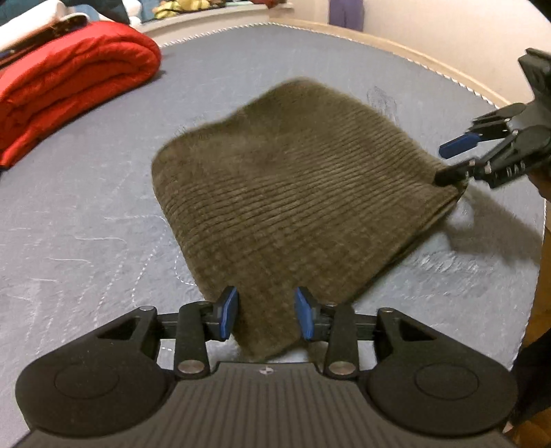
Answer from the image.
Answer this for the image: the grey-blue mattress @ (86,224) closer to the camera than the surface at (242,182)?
Nope
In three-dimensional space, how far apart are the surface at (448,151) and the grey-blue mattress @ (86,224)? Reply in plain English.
0.455 m or so.
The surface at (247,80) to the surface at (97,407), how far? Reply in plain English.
approx 0.641 m
